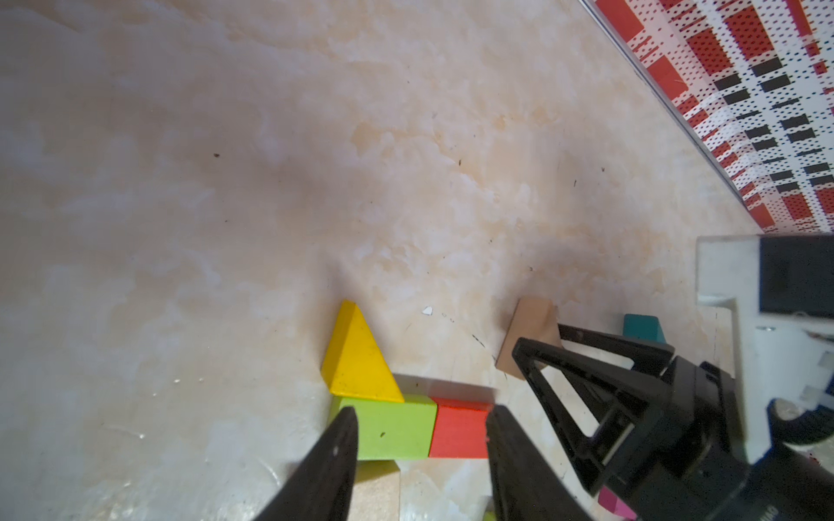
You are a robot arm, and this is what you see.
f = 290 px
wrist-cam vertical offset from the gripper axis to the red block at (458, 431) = down by 8.7 centimeters
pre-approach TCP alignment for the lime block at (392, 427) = left by 1.7 centimeters, down by 6.7 centimeters
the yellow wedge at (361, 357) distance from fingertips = 5.8 centimeters
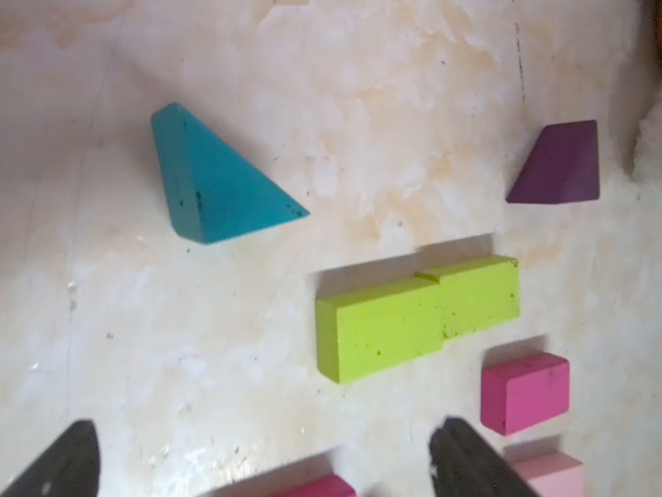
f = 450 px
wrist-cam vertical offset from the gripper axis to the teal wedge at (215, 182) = up by 2.8 centimeters
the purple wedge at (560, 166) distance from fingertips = 22.9 centimeters
